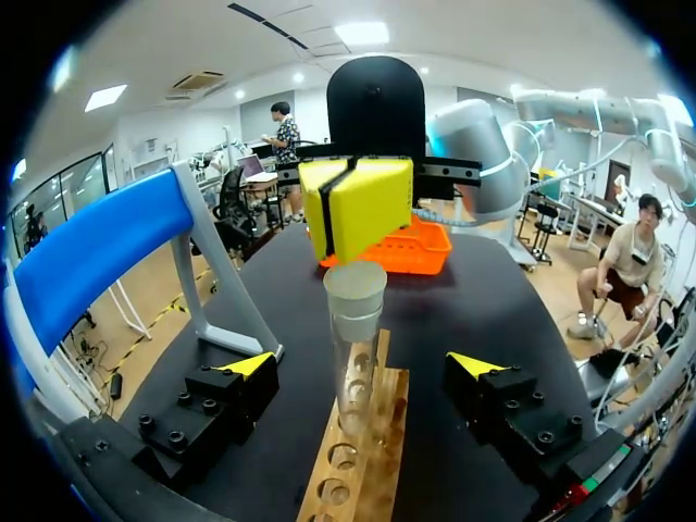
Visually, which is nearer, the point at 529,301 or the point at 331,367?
the point at 331,367

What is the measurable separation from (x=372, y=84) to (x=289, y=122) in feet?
8.774

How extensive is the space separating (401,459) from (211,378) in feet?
0.726

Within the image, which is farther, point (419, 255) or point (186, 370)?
point (419, 255)

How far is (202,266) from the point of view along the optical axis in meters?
2.040

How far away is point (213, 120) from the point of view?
3.751 meters

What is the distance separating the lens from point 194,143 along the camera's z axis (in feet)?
11.173

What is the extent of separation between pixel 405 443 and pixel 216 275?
277mm

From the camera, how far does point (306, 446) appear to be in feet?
0.631

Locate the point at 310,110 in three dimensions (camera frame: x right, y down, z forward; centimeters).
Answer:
(-111.9, -372.2, 428.7)

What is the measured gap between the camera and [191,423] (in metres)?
0.039

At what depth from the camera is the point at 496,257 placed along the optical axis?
541mm

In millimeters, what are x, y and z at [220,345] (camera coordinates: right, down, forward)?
(-218, 116, 303)

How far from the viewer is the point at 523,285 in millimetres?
431

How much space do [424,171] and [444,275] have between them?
14.65 inches

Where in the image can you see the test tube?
[353,360]

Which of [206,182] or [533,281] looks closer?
[533,281]

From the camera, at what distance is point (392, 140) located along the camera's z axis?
0.133m
